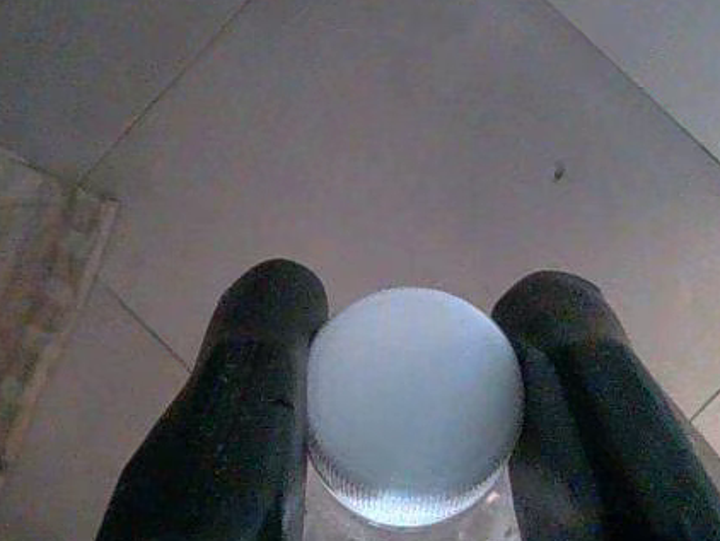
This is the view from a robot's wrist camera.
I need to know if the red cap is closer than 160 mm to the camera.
I can't see the red cap here.
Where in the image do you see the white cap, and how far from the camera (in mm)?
(413, 400), 83 mm
